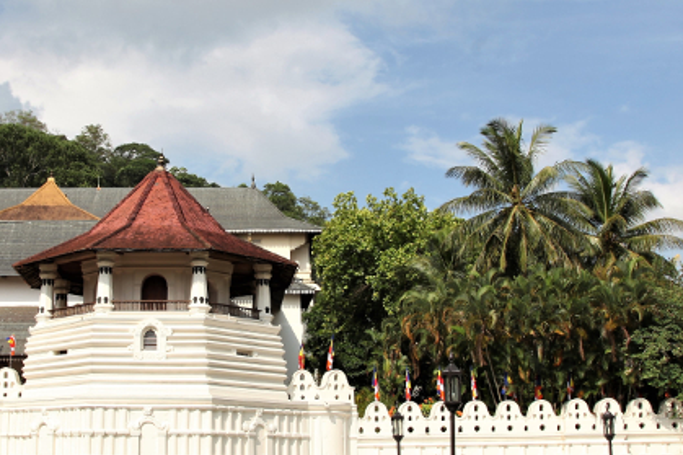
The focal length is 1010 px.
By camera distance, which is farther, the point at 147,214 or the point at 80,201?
the point at 80,201

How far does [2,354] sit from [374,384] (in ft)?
49.8

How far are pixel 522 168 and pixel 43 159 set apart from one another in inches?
1543

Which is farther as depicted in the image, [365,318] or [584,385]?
[365,318]

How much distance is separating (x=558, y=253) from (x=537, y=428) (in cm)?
1191

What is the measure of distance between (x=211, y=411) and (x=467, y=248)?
1684 cm

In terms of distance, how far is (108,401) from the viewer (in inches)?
986

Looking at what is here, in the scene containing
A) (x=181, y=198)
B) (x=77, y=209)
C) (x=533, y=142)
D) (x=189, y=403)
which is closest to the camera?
(x=189, y=403)

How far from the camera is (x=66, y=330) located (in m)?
27.6

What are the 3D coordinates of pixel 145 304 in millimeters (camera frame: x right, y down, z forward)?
(-5436, 2134, 27563)

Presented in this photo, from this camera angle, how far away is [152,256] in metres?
28.3

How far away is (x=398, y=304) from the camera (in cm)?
3873

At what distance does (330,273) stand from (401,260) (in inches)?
151

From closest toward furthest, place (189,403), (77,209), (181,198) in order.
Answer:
(189,403)
(181,198)
(77,209)

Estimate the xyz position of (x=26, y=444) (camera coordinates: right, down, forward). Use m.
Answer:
(-8.29, 5.74, 25.84)

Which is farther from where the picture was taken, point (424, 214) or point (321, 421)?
point (424, 214)

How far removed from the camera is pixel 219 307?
2802cm

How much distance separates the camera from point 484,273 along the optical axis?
37955mm

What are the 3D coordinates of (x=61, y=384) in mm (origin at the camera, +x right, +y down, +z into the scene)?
(-7614, 4268, 26726)

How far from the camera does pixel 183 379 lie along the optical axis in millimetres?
26282

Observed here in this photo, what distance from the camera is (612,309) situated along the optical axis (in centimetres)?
2871

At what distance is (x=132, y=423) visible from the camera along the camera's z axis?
24.8 metres

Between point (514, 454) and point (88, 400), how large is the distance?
11.1m
